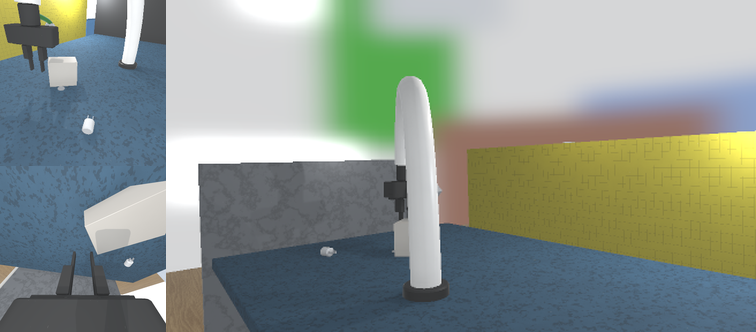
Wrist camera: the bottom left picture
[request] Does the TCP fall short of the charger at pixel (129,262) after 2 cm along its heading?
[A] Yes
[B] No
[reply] [A]
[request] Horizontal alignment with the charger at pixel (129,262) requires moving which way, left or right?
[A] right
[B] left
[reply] [A]
